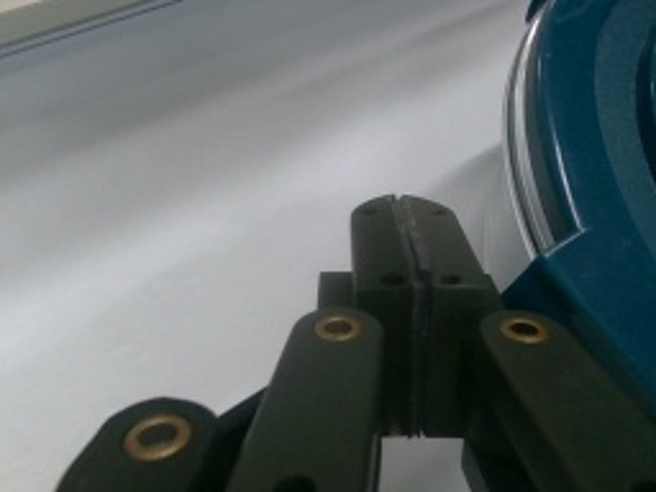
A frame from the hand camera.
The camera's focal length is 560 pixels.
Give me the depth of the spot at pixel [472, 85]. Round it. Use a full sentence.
Relative to the camera, the spot at pixel [472, 85] sits at a depth of 7 inches.

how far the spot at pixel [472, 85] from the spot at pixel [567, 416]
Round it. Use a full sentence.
The direct distance between the spot at pixel [472, 85] and the spot at pixel [567, 416] works out to 6 inches.

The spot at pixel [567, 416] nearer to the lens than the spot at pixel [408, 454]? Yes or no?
Yes.

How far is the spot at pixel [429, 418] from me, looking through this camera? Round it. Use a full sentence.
From the viewpoint of this photo, the spot at pixel [429, 418] is 3 inches away.

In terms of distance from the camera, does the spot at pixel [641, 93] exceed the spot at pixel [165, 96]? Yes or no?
No.

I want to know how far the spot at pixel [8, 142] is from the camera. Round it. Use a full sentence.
The camera depth at the spot at pixel [8, 142] is 6 inches.

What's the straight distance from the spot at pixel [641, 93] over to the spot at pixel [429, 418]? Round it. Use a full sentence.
Between the spot at pixel [641, 93] and the spot at pixel [429, 418], the distance is 3 inches.

